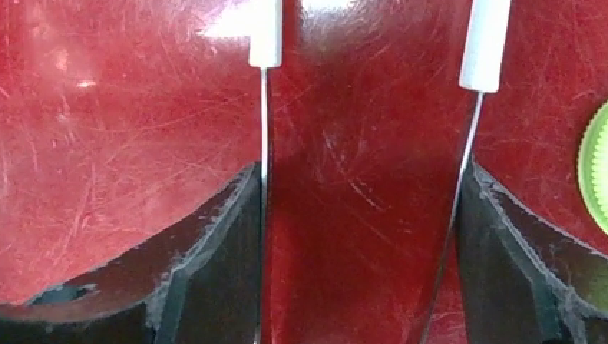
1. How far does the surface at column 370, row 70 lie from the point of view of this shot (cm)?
Maybe 15.3 centimeters.
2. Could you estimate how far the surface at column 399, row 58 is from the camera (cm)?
15.2 centimeters from the camera.
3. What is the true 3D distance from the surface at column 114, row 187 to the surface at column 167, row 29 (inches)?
Approximately 1.7 inches.
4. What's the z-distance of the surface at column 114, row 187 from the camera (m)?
0.163 meters, roughly.
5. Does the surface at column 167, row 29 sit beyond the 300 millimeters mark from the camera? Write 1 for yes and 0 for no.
0
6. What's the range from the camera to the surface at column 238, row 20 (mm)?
Close to 155 millimeters.
